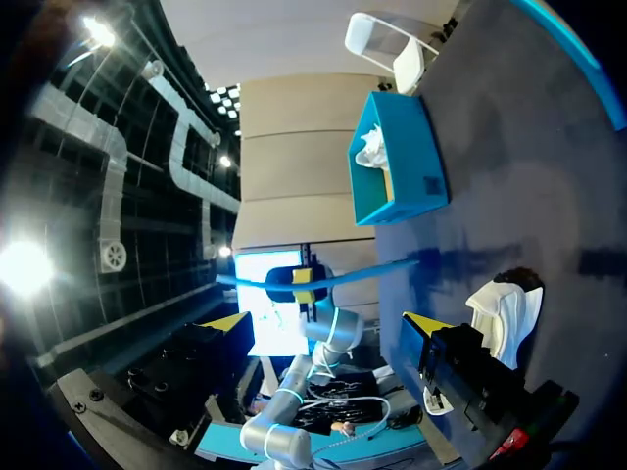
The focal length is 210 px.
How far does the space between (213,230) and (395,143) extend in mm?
6174

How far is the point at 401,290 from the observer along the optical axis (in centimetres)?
70.6

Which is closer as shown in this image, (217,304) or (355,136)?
(355,136)

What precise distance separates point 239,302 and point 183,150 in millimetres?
4422

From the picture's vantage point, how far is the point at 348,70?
1.327 meters

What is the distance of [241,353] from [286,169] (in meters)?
2.407

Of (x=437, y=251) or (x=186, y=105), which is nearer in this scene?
(x=437, y=251)

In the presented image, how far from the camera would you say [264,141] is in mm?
2225

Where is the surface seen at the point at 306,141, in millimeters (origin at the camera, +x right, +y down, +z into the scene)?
(-259, -1197, 2271)

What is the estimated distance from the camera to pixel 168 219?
3.699 metres

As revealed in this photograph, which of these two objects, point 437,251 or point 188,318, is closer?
point 437,251

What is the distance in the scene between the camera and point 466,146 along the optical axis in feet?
1.003

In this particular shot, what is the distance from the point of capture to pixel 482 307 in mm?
191

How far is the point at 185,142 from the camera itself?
382.6cm

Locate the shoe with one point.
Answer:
(505, 313)

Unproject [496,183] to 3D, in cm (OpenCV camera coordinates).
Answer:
(28.4, -9.7, 25.2)

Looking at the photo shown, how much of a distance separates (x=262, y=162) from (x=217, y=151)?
426.8 centimetres

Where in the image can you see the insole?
[382, 269]

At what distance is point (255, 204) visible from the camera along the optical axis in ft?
7.412
